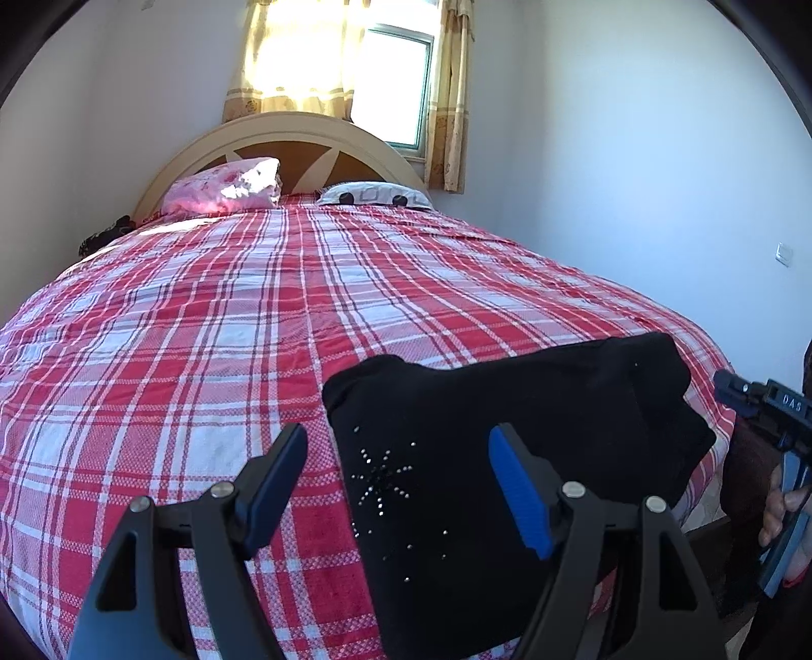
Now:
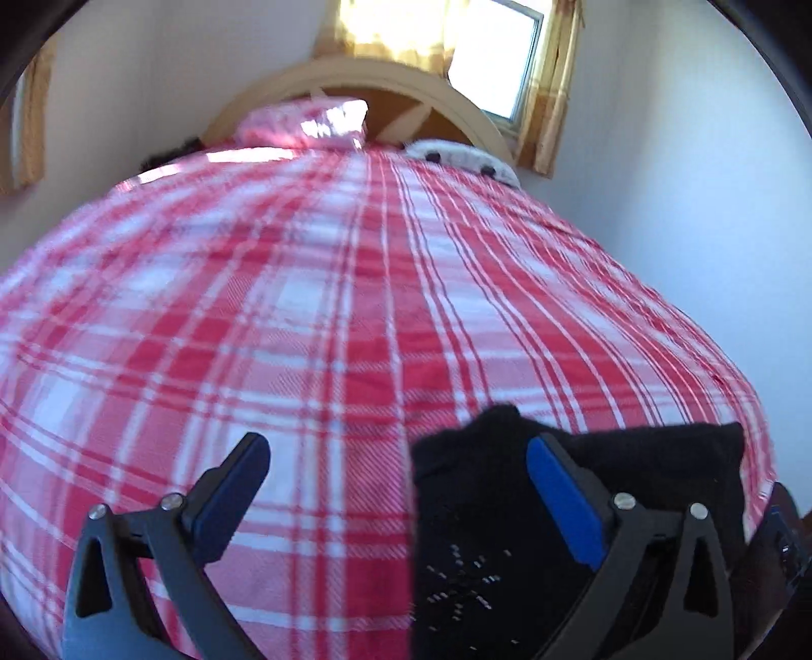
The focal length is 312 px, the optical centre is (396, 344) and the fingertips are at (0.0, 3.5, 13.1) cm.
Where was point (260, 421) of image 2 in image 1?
[215, 422]
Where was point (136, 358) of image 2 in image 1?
[111, 397]
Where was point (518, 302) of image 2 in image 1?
[422, 301]
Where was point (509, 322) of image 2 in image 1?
[412, 317]
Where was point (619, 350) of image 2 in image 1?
[522, 316]
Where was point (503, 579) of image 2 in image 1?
[415, 468]
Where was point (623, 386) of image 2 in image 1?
[524, 340]
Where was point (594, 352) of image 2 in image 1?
[493, 322]
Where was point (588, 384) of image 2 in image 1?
[487, 345]
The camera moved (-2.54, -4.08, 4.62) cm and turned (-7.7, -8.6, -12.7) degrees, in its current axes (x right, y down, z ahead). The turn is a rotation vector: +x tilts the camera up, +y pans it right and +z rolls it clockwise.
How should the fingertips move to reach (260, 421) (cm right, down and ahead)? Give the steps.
Same point in image 1: (215, 422)
Lens distortion: large, but it mostly cancels out here
Without the rotation = (215, 422) rotated by (7.7, 8.6, 12.7) degrees = (268, 342)
Shift in y = 342 − 421 = -79 px
Pixels from centre = 342 − 344 = -2 px
Depth = (focal length × move down − pixels from centre × move ahead) / shift = (312 × (-4.08) − (-2) × 4.62) / (-79) = (-1272.96 − (-9.24)) / (-79) = -1263.72 / (-79) = 16.0 cm
Right of the camera ≈ -7.7 cm
Down from the camera ≈ 4.3 cm
Offset = (right, down, depth) − fingertips = (-7.7, 4.3, 16.0) − (0.0, 3.5, 13.1) = (-7.7, 0.8, 2.9) cm
Between the fingers? no
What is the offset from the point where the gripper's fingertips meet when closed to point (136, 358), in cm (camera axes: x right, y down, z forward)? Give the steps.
Same point in image 1: (111, 397)
Lens distortion: too large to triangulate
Depth by eye ≈ 16.4 cm
Right of the camera ≈ -18.6 cm
Down from the camera ≈ 1.0 cm
Offset = (right, down, depth) − fingertips = (-18.6, 1.0, 16.4) − (0.0, 3.5, 13.1) = (-18.6, -2.5, 3.3) cm
Between the fingers? no
